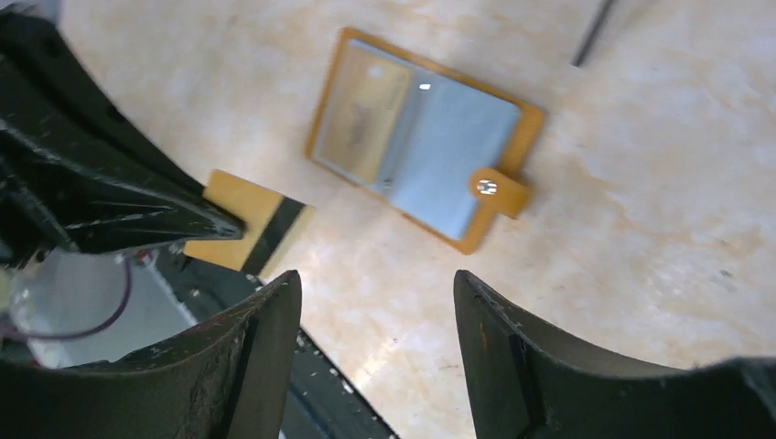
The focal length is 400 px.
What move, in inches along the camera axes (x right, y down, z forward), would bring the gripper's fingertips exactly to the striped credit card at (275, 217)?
-2.2, -0.9, 2.4

